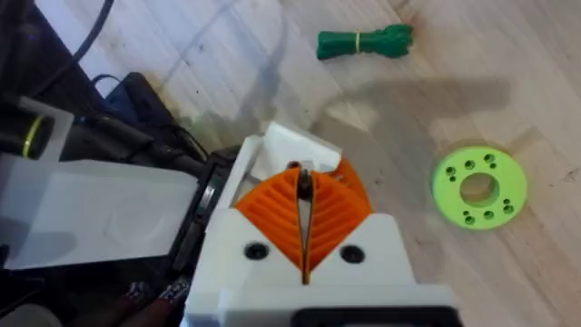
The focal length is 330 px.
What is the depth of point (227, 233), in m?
0.126
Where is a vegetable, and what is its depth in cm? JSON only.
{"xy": [365, 42], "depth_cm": 33.8}
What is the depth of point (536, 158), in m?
0.339
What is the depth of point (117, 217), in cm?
18.8
